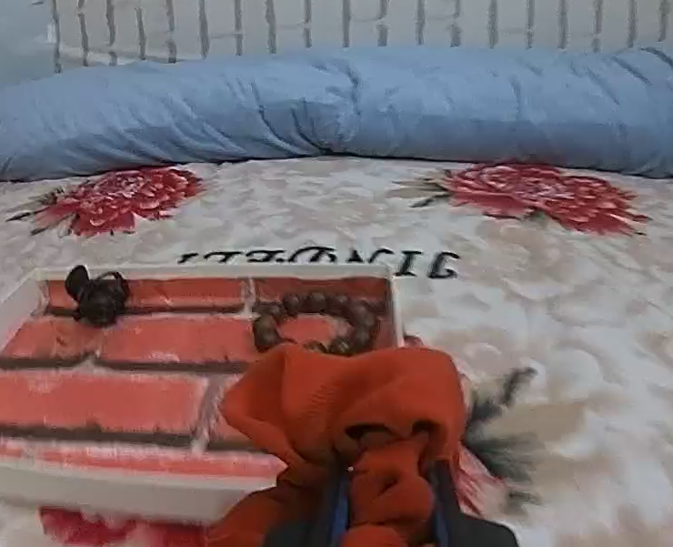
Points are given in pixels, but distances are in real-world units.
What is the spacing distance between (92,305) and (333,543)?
399mm

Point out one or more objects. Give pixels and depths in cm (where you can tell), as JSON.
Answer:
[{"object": "orange scrunchie", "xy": [356, 400], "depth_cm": 11.8}, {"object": "brown bead bracelet", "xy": [316, 322]}, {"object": "dark clip", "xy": [95, 297], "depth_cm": 43.4}]

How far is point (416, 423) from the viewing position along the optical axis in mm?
112

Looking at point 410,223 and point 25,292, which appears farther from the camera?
point 410,223

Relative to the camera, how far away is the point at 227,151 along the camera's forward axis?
2.814 feet

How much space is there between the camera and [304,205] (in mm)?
668

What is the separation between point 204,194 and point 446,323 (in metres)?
0.43

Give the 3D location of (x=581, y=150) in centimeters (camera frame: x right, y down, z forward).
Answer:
(36.0, -19.1, 76.8)

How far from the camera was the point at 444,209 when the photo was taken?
0.64 meters

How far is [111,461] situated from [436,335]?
0.824ft

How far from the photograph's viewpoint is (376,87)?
0.83m

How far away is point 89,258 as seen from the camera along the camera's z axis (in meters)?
0.57

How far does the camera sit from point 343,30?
1.16 meters

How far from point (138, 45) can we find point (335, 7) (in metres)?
0.47

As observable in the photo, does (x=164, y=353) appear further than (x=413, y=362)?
Yes

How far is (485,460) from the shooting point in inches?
11.79

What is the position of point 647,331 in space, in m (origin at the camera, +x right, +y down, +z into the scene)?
(0.244, 0.042, 0.391)

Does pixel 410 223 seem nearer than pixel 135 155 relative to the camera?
Yes
